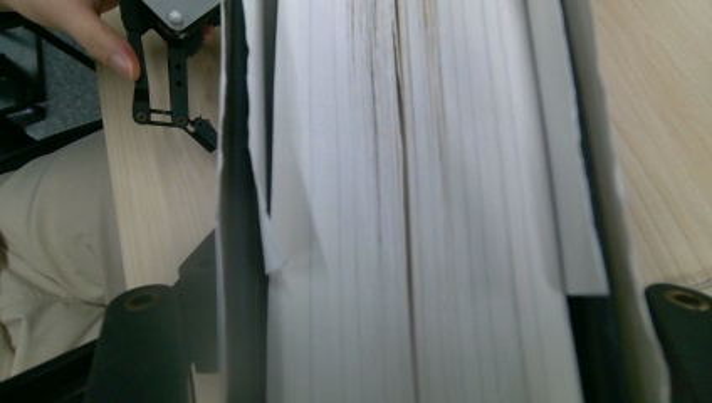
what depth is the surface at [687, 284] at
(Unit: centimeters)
23.3 centimeters.

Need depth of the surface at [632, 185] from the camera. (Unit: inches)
9.9 inches.

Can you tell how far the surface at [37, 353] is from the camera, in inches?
12.0 inches.

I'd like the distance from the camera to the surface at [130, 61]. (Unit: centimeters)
20.7 centimeters.

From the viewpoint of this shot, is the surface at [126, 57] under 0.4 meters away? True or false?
True.

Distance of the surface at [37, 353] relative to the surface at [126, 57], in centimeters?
26.8 centimeters.

